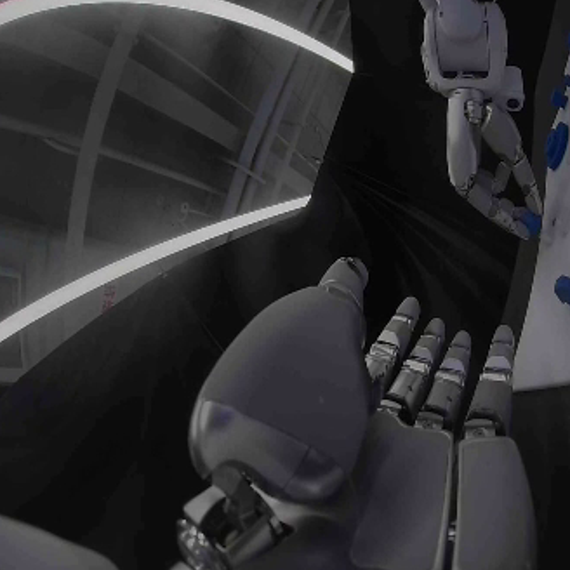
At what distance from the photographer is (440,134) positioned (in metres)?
0.995

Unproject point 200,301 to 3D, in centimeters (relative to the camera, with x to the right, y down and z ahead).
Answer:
(-30.9, 5.0, 85.8)

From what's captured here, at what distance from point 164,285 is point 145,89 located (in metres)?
1.575

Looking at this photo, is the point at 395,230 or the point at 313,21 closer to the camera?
the point at 395,230

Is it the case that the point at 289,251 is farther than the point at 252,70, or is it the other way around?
the point at 252,70

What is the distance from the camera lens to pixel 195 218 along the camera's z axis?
8.437 ft

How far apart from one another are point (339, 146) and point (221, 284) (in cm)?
105.2

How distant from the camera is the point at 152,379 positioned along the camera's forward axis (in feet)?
2.016

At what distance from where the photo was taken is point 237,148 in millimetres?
2493

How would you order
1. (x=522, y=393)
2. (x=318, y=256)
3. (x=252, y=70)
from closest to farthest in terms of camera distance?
(x=522, y=393) → (x=318, y=256) → (x=252, y=70)

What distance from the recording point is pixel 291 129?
290.8cm

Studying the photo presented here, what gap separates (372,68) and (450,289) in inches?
49.12

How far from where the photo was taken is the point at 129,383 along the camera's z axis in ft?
1.923

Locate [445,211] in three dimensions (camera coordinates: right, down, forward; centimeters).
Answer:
(80.5, -29.8, 99.9)

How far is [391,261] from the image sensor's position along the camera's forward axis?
3.228 ft

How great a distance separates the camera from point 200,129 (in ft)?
6.828

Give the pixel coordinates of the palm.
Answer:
(404,442)

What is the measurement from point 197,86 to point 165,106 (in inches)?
14.93
